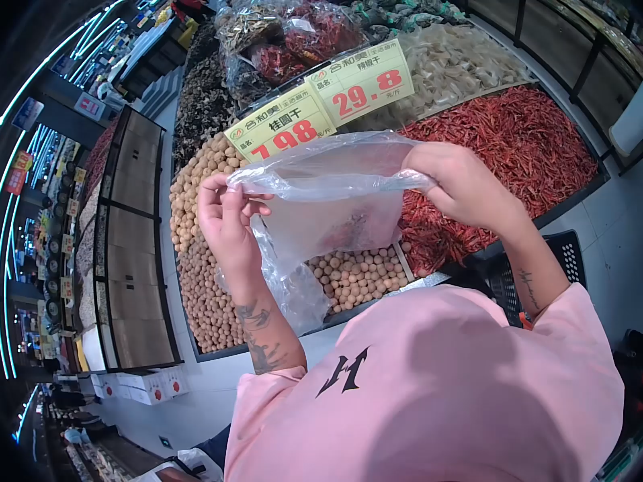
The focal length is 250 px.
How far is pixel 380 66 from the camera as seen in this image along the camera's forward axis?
401 mm

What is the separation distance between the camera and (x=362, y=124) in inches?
24.42

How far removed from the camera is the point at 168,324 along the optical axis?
2.146 m

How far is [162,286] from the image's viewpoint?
2316mm

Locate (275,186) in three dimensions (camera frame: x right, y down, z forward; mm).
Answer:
(-48, -57, 253)

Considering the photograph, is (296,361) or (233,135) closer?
(296,361)

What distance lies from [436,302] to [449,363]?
0.171m

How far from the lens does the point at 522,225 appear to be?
0.203m

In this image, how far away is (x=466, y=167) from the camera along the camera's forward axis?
0.649 ft

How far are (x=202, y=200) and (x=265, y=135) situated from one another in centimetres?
30.8

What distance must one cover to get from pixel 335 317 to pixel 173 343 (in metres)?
2.330

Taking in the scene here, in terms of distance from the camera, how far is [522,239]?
0.671 ft

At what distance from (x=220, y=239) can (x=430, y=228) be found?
1.553ft

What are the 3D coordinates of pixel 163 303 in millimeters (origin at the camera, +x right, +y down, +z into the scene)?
(-1731, 683, 2218)

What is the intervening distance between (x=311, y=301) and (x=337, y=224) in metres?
0.238

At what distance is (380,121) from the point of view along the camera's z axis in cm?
60.7

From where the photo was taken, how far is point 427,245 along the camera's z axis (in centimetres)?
54.4

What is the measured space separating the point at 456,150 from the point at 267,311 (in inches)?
11.82

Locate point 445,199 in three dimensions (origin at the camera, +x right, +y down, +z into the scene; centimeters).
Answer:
(12.3, -4.1, 22.1)
